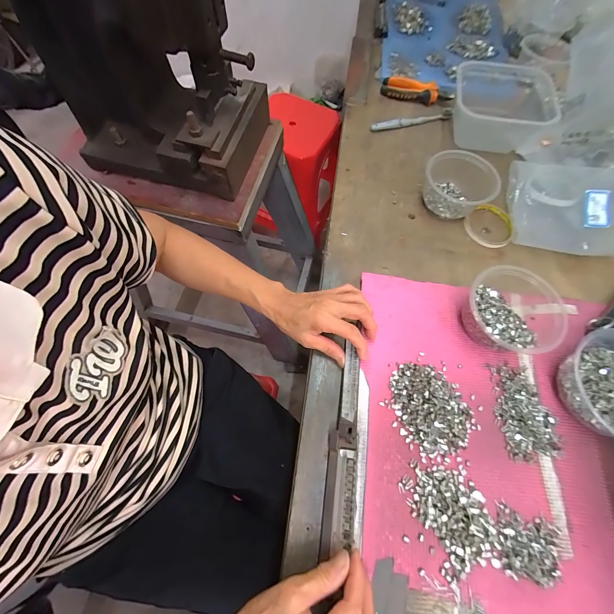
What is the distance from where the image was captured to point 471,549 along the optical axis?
292 mm

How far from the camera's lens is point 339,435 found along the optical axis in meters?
0.33

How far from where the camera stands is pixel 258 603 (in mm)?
249

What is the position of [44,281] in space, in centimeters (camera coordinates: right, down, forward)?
(-18.5, -1.8, 20.0)

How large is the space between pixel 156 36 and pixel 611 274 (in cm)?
73.8

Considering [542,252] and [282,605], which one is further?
[542,252]

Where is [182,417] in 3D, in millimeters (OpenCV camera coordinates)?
(-180, 161, 412)

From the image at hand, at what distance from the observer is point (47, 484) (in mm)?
219

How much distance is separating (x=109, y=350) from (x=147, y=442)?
0.555 feet

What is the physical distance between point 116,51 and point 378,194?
43.8 cm

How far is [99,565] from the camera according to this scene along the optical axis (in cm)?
37.5

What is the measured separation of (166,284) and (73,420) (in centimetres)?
106.8

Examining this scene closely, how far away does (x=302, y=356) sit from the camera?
1050mm

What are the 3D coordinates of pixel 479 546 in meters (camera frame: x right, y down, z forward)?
(0.178, 0.247, 0.293)

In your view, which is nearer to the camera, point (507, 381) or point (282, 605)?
point (282, 605)

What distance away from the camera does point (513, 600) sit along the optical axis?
0.929 feet

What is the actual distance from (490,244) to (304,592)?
1.701 ft

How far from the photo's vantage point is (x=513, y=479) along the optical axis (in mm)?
326

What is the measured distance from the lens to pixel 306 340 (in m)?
0.37

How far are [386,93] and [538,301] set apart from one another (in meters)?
0.51

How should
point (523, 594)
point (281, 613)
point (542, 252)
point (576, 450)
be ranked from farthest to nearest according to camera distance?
point (542, 252) → point (576, 450) → point (523, 594) → point (281, 613)

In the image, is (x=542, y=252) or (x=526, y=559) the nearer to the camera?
(x=526, y=559)

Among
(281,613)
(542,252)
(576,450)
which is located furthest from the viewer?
(542,252)
